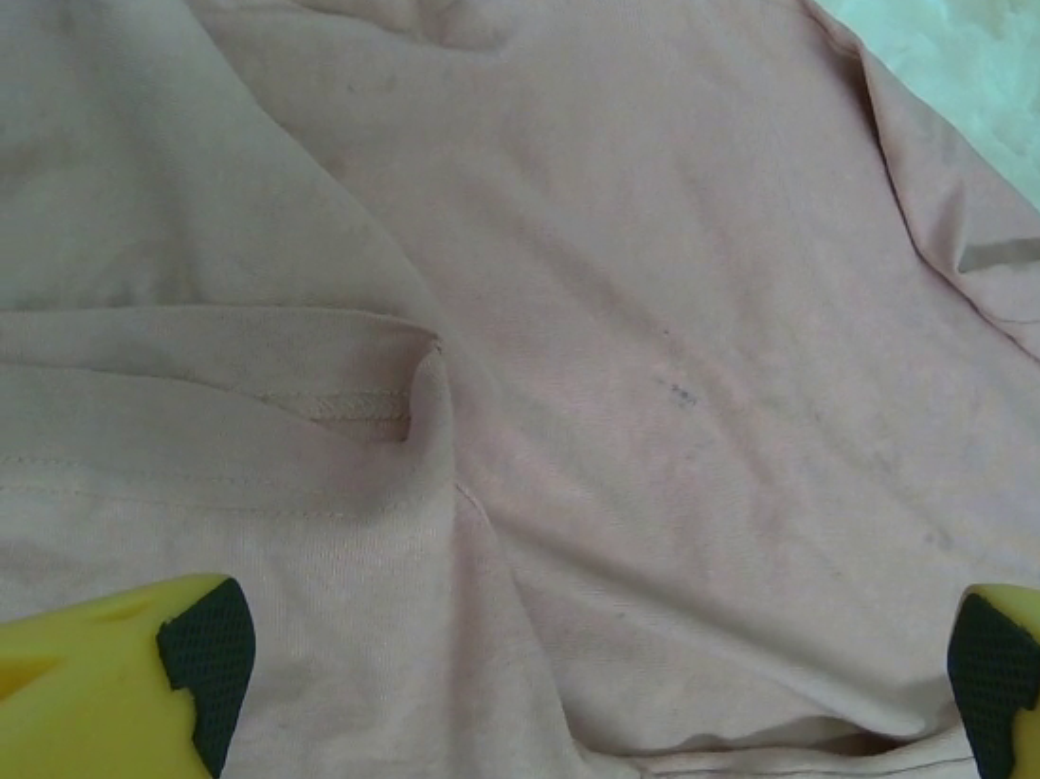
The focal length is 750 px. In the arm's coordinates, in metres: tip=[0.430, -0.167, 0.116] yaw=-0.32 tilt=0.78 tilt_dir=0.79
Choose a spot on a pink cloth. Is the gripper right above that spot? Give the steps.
Pink cloth: at (499, 287)
Spot straight below the gripper: (436, 569)
Offset right in the picture ≈ 0.012 m
Offset up in the picture ≈ 0.072 m
Picture right, in the arm's axes = (cos(yaw), sin(yaw)) = (cos(-0.32), sin(-0.32)) = (0.949, -0.315)
Picture up, in the arm's axes = (-sin(yaw), cos(yaw)) = (0.315, 0.949)
Move = offset right × picture right + offset up × picture up = 0.012 × (0.949, -0.315) + 0.072 × (0.315, 0.949) = (0.034, 0.065) m
Target = tip + move = (0.430, -0.167) + (0.034, 0.065) = (0.464, -0.102) m
Length of the move = √(0.034² + 0.065²) = 0.073 m
Lined up (within 0.02 m)? 0.073 ≥ 0.02, so no
